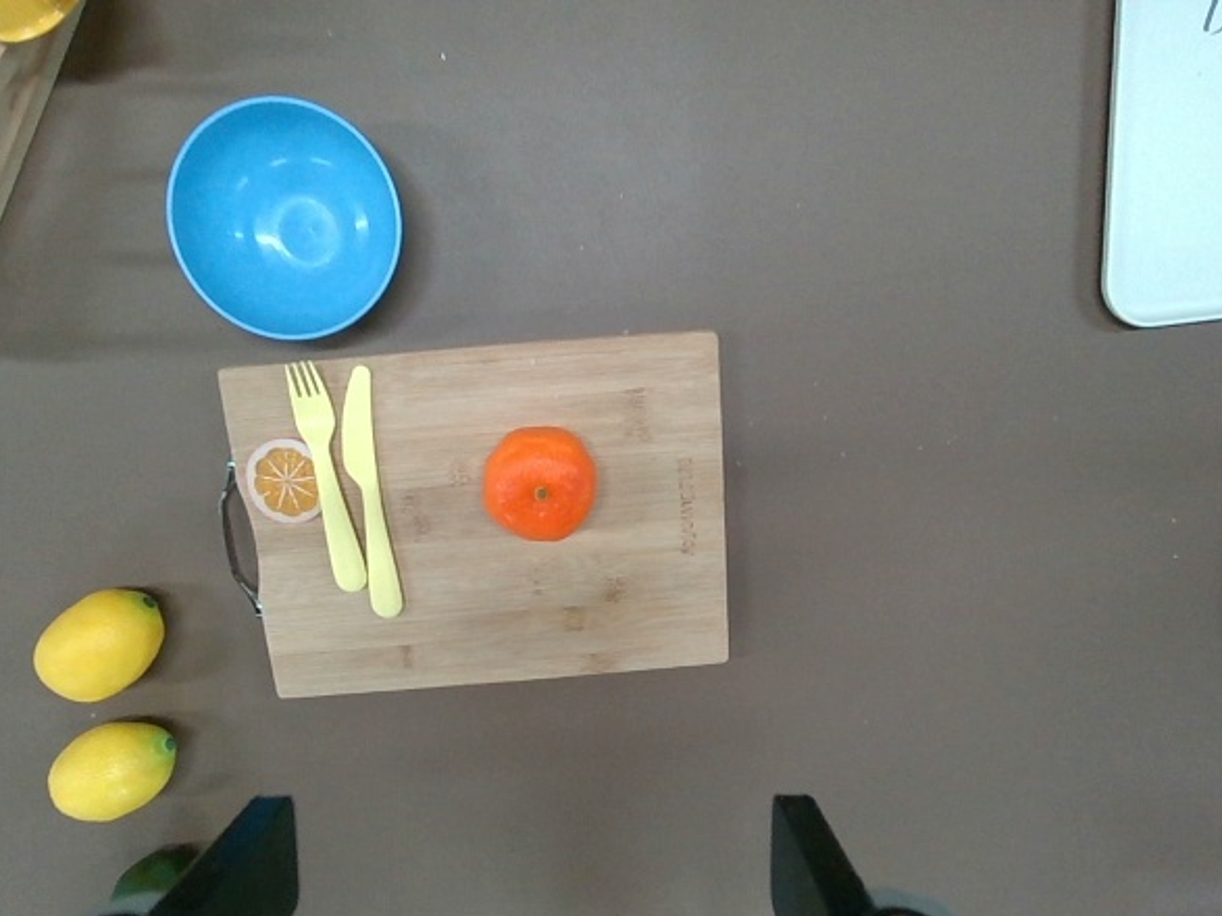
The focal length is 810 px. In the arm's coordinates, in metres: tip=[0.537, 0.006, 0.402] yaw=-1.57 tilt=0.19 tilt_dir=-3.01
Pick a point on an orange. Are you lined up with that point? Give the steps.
Orange: at (542, 477)
Spot straight below the gripper: (555, 458)
Offset right in the picture ≈ -0.008 m
Offset up in the picture ≈ -0.011 m
Picture right, in the arm's axes = (cos(yaw), sin(yaw)) = (cos(-1.57), sin(-1.57)) = (0.001, -1.000)
Picture up, in the arm's axes = (-sin(yaw), cos(yaw)) = (1.000, 0.001)
Move = offset right × picture right + offset up × picture up = -0.008 × (0.001, -1.000) + (-0.011) × (1.000, 0.001) = (-0.011, 0.008) m
Target = tip + move = (0.537, 0.006) + (-0.011, 0.008) = (0.526, 0.014) m
Length of the move = √((-0.011)² + 0.008²) = 0.014 m
Lined up (within 0.02 m)? 0.014 < 0.02, so yes
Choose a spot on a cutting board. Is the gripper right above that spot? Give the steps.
Cutting board: at (625, 594)
Spot straight below the gripper: (555, 458)
Offset right in the picture ≈ 0.046 m
Offset up in the picture ≈ -0.111 m
Picture right, in the arm's axes = (cos(yaw), sin(yaw)) = (cos(-1.57), sin(-1.57)) = (0.001, -1.000)
Picture up, in the arm's axes = (-sin(yaw), cos(yaw)) = (1.000, 0.001)
Move = offset right × picture right + offset up × picture up = 0.046 × (0.001, -1.000) + (-0.111) × (1.000, 0.001) = (-0.111, -0.046) m
Target = tip + move = (0.537, 0.006) + (-0.111, -0.046) = (0.426, -0.040) m
Length of the move = √((-0.111)² + (-0.046)²) = 0.120 m
Lined up (within 0.02 m)? 0.120 ≥ 0.02, so no
